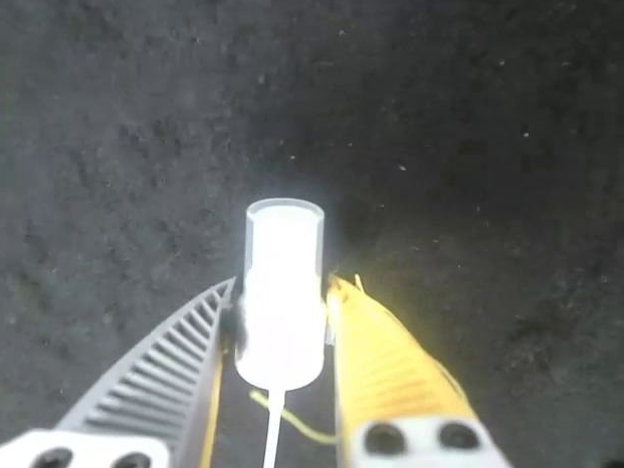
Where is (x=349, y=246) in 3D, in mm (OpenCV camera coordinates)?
(12, 4, 146)

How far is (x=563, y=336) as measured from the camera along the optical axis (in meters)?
0.157

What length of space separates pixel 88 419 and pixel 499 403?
141 mm

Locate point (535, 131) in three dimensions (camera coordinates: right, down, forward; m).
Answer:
(0.062, -0.029, 0.130)

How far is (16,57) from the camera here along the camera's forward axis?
0.124 m

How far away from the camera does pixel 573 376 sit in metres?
0.162

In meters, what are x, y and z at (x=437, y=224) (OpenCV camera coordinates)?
(0.039, -0.003, 0.142)

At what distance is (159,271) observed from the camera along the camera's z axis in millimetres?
151

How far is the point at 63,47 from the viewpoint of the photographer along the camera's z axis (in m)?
0.123

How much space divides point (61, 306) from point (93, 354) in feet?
0.070

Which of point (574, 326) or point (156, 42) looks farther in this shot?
point (574, 326)

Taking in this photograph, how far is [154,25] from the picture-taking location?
12.0cm

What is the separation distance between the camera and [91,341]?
0.163m

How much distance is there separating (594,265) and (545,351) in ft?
0.110

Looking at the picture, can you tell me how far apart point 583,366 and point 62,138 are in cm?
18.4

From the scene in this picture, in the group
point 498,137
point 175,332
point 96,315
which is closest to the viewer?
point 175,332

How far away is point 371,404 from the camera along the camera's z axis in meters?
0.088

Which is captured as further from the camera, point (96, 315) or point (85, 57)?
point (96, 315)

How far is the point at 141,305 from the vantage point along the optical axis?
0.512ft

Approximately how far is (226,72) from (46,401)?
0.143m

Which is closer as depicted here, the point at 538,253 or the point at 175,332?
the point at 175,332

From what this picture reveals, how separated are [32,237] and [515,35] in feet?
0.508

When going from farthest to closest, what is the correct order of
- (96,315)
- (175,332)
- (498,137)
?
(96,315) > (498,137) > (175,332)
